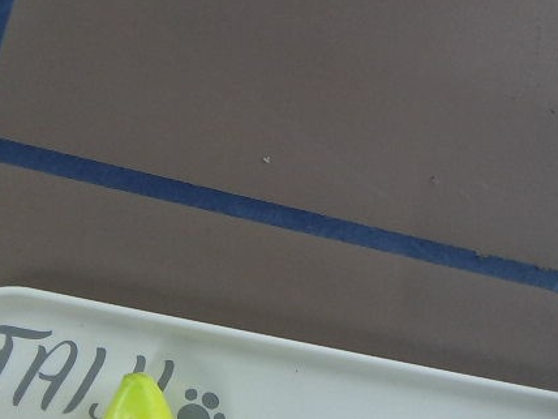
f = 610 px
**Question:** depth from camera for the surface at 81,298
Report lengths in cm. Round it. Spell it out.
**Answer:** Twenty-six centimetres.

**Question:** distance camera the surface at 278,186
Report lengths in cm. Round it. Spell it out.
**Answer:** Twenty-seven centimetres.

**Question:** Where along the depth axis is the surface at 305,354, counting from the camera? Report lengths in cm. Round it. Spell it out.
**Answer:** Twenty-seven centimetres.

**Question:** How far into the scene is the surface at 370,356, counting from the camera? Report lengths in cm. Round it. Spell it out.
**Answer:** Twenty-seven centimetres.

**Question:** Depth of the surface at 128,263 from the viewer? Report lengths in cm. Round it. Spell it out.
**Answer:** Twenty-six centimetres.

